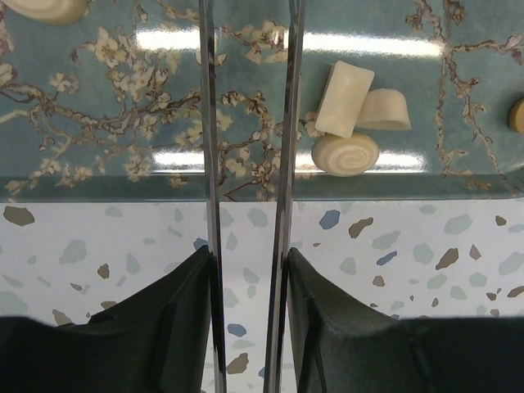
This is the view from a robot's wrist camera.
### How far to the side of the end effector does the tray seen at (x=99, y=91) lie? (Unit: meters)
0.085 left

### How far ahead along the tool axis is the tray seen at (x=99, y=91) from the TCP? (Unit: meters) Just the number.
0.082

